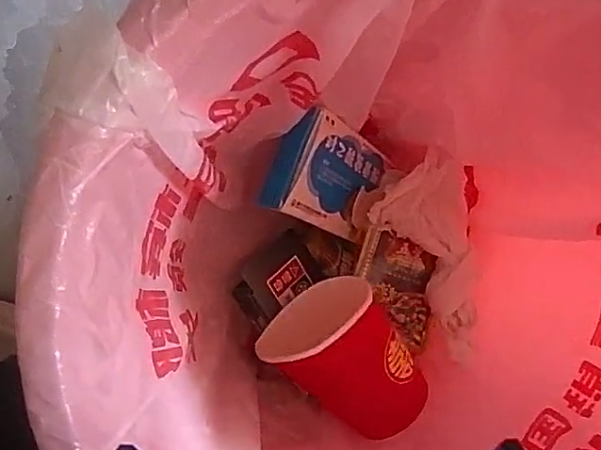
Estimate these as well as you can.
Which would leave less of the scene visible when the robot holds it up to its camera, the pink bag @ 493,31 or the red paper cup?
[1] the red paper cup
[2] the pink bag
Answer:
[2] the pink bag
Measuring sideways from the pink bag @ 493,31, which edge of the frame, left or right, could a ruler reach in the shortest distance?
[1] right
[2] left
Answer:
[1] right
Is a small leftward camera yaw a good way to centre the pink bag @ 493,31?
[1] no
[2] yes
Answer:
[1] no
